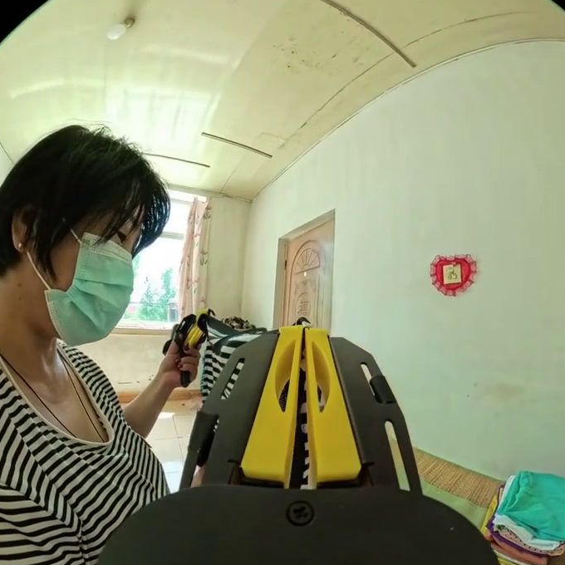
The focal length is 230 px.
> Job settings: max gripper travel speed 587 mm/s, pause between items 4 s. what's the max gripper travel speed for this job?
587 mm/s
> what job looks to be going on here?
Handling clothes, probably folding them
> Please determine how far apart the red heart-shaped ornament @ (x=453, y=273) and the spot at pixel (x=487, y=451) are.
roughly 3.2 feet
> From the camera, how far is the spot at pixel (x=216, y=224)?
roughly 11.6 feet
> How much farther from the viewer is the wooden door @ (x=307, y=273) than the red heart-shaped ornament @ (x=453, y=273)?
roughly 4.3 feet
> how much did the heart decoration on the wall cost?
Can't tell its price from the photo.
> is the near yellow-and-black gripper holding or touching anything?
Striped fabric shows between and behind its jaws, but I can't tell for sure whether it's gripped.
